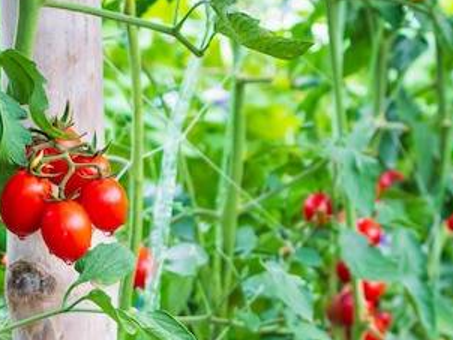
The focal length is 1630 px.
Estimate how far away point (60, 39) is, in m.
0.982
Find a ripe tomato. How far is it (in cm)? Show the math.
Pixel: (24, 202)
Endpoints: (15, 234), (32, 174)
Size in the image = sqrt((32 - 15)**2 + (234 - 174)**2) = 62 px
Real size ~ 3.3 cm
Distance from the camera = focal length * real size / size in the image = 1630 * 3.3 / 62 = 86.8 cm
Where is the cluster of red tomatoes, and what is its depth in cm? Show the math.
Pixel: (63, 195)
Endpoints: (11, 177), (125, 217)
Size in the image = sqrt((125 - 11)**2 + (217 - 177)**2) = 121 px
Real size ~ 6.5 cm
Distance from the camera = focal length * real size / size in the image = 1630 * 6.5 / 121 = 87.6 cm
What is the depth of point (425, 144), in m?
1.582
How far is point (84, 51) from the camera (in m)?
0.994
